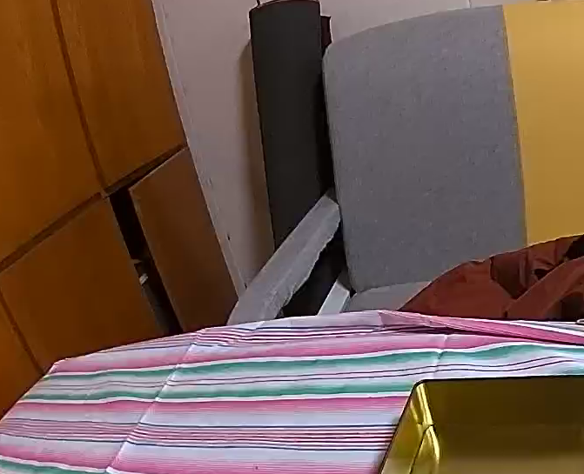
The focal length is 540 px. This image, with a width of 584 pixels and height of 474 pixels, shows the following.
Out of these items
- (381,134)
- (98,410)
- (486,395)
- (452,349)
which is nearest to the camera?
(486,395)

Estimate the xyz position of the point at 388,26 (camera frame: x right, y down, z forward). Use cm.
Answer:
(17.9, -45.6, 107.2)

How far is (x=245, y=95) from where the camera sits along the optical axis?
55.88 inches

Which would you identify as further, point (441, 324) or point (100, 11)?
point (100, 11)

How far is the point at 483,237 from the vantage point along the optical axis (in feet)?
3.261

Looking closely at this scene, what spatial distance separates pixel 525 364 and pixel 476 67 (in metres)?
0.682

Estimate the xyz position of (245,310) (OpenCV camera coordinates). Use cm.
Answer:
(-7.0, 10.7, 79.1)

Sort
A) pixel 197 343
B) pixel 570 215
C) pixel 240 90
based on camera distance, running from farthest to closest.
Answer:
pixel 240 90
pixel 570 215
pixel 197 343

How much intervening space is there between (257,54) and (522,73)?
1.990 ft

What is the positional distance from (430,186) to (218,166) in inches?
28.10

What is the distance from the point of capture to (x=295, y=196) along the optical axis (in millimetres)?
1234

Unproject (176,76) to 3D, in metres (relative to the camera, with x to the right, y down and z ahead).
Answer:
(-0.346, -0.464, 1.464)

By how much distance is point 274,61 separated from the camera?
1.186m

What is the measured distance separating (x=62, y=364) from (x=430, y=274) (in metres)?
0.721

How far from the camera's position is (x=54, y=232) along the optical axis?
1.023 metres

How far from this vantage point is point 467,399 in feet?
1.311

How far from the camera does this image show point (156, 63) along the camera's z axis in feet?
4.607

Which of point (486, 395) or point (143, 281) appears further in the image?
point (143, 281)

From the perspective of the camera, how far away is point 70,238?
1058 mm

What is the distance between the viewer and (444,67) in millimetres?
981

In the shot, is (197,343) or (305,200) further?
(305,200)

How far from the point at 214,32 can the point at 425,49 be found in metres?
0.629

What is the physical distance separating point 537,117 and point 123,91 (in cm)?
95.5
